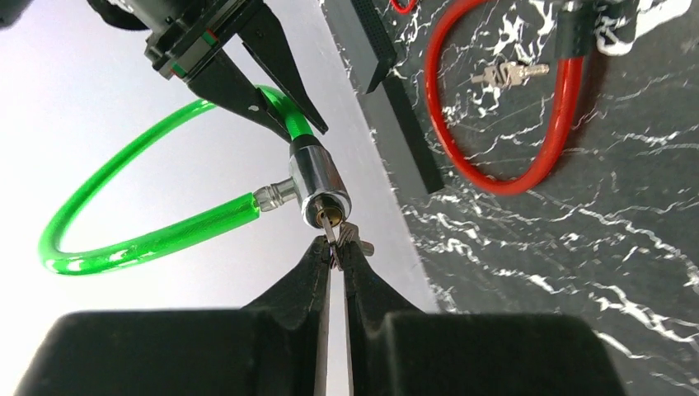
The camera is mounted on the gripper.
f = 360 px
How far back from the lens is the key @ 329,225?
14.7 centimetres
How far do I need to slide sideways to line up with the key @ 329,225?
Left by 0.3 centimetres
